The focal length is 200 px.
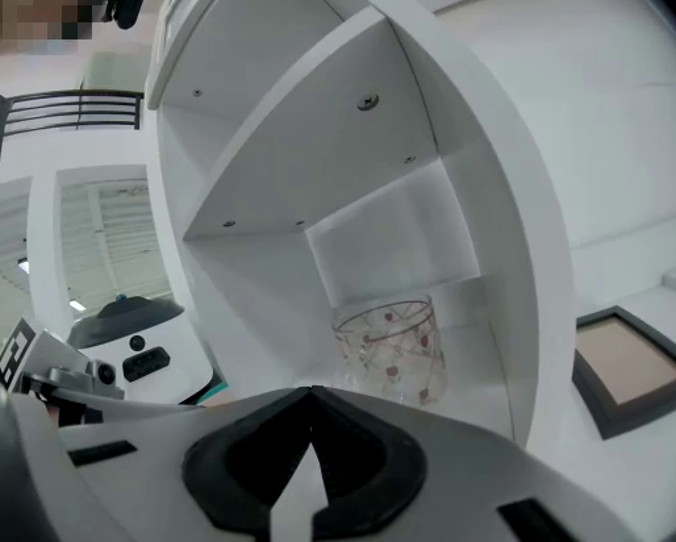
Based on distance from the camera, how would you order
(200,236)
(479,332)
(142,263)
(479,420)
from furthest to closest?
(142,263) > (479,332) > (200,236) > (479,420)

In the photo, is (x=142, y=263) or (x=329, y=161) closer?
(x=329, y=161)

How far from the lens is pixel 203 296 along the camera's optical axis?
19.6 centimetres

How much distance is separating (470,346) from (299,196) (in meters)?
0.273

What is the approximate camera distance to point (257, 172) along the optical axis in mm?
146

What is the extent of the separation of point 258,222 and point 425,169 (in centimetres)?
24.8

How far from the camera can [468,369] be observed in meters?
0.181

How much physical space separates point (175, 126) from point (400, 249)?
1.295ft

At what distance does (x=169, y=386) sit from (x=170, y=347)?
14.1cm

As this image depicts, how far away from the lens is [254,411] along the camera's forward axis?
69 mm

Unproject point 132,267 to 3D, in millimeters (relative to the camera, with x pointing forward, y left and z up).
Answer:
(2694, 3969, 174)

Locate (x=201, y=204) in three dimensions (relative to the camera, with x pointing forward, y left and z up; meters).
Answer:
(0.148, 0.117, 0.061)

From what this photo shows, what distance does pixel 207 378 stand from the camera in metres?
0.615

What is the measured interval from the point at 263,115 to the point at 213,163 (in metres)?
0.221

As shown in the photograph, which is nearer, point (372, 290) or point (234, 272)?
point (234, 272)

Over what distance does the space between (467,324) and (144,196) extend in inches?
114.06

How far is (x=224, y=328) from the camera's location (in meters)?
0.205

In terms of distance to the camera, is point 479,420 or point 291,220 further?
point 291,220

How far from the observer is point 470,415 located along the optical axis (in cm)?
12.6

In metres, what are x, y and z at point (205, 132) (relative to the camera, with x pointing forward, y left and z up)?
(0.246, 0.202, 0.230)

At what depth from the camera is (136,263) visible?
8.919 ft

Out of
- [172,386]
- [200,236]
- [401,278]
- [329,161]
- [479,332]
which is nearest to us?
[329,161]

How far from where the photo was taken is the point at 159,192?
3.250 feet
